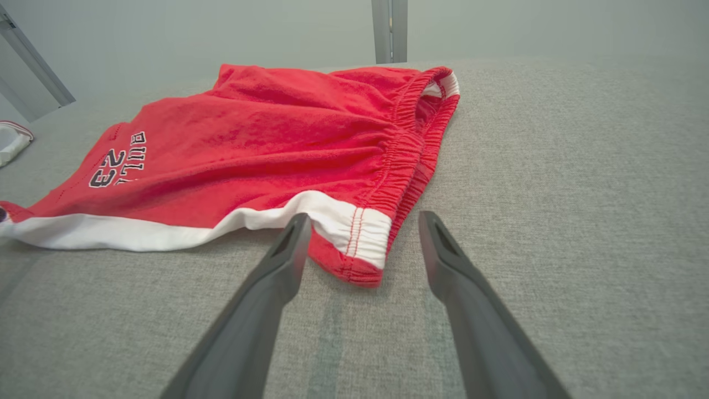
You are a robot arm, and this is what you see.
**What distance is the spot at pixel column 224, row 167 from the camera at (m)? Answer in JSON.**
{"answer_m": 0.166}

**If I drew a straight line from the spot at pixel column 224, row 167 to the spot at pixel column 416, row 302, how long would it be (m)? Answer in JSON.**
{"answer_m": 0.133}

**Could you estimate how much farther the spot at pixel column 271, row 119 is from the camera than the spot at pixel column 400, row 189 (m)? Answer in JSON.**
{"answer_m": 0.039}

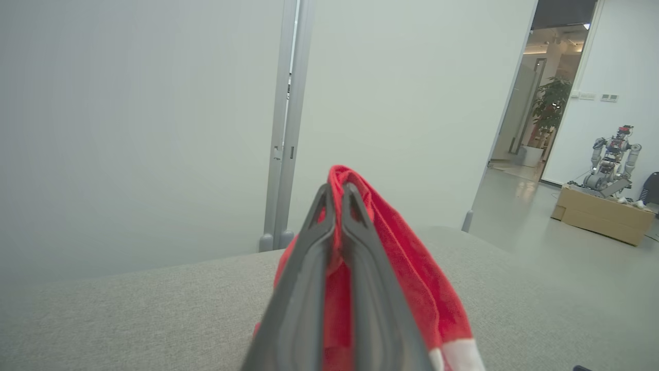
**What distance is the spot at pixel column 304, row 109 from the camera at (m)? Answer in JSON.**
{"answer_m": 0.694}

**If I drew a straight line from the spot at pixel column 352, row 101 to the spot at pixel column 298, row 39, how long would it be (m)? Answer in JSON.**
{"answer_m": 0.230}

